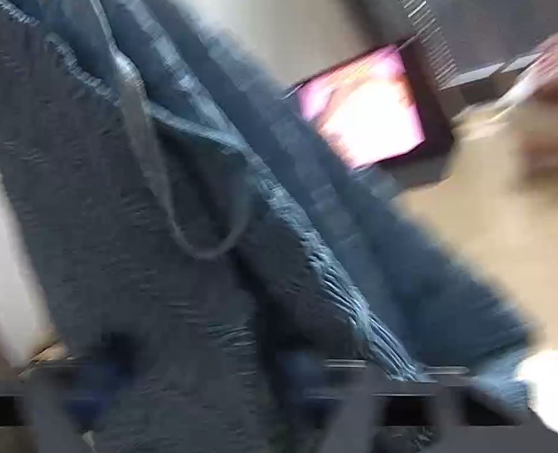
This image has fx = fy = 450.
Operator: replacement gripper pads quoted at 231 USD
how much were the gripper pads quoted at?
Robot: The gripper pads were quoted at 231 USD.
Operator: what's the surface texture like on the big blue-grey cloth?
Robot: ribbed, knit-like
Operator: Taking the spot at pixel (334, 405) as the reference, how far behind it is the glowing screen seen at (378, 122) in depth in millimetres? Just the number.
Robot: 616
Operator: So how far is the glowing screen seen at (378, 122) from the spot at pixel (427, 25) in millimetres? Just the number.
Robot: 248
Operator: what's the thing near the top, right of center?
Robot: a lit screen with a dark frame
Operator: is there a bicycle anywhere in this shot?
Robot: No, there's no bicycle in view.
